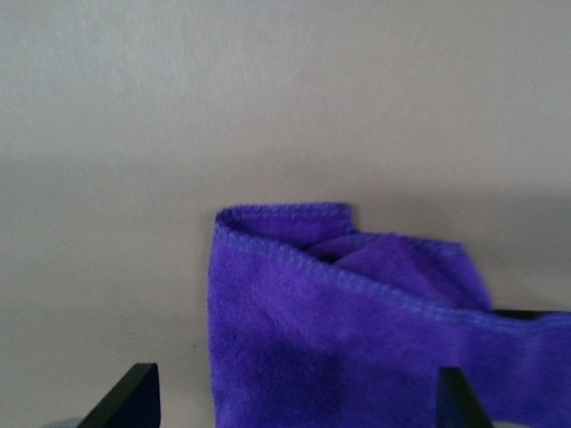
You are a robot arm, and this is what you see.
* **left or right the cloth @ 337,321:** Right.
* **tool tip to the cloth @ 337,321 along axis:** 0.017 metres.
